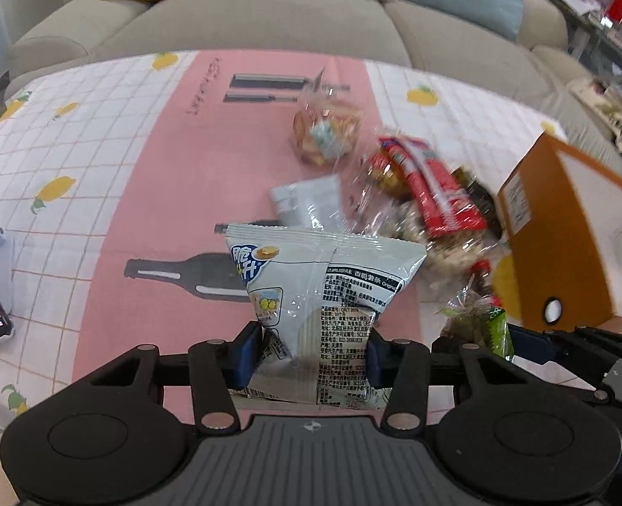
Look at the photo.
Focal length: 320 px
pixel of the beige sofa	column 247, row 30
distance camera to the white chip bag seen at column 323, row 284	13.1 centimetres
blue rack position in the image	Not in the image
